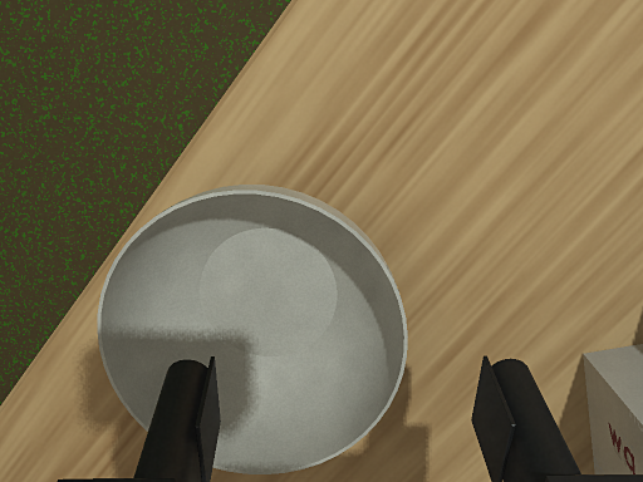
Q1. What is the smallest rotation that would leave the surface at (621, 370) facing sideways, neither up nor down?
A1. 0°

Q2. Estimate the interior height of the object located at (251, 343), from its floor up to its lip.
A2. 4 centimetres

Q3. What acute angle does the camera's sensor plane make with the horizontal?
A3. 17°

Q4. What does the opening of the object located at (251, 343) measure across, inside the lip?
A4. 10 centimetres

